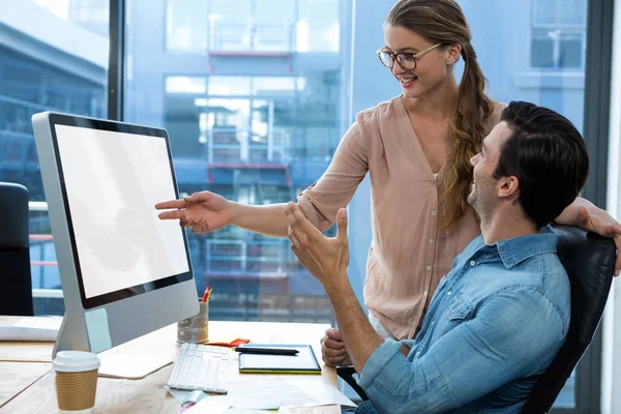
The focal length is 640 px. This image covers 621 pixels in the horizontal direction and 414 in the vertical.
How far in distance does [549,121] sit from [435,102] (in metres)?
0.65

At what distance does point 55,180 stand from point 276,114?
7.07 ft

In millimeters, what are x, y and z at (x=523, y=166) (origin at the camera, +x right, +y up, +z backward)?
(439, 84, -1318)

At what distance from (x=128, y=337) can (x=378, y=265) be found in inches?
34.6

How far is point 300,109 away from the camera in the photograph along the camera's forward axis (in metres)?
3.29

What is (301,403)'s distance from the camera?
4.14 feet

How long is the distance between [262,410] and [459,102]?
3.65 feet

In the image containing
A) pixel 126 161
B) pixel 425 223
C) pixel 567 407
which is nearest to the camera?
pixel 126 161

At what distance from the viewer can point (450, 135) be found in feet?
6.16

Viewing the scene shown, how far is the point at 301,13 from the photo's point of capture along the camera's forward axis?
3248 mm

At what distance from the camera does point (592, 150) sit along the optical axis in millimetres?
3182

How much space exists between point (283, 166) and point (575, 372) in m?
1.82

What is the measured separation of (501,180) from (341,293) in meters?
0.43

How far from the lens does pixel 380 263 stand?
1961 millimetres

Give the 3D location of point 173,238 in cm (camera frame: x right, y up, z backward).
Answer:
(-34, -8, -160)

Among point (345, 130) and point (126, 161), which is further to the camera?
point (345, 130)

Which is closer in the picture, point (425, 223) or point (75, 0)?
point (425, 223)

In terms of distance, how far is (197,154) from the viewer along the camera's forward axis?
3.29m

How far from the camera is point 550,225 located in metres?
1.46

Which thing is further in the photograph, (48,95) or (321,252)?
(48,95)

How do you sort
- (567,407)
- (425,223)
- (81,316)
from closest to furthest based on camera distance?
1. (81,316)
2. (425,223)
3. (567,407)

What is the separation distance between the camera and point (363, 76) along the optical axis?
316cm

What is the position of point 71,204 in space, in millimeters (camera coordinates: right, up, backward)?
(-459, 5, -1227)
